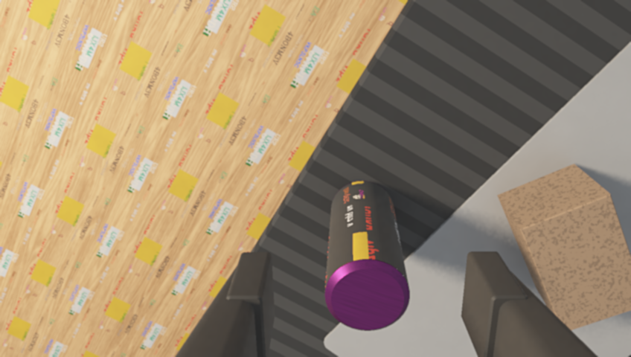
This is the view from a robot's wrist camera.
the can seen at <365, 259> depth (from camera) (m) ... 0.303
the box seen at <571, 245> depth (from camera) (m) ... 0.363
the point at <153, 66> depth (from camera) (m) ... 1.289
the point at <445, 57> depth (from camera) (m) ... 0.382
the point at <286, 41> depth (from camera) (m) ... 1.244
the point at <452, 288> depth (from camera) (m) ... 0.455
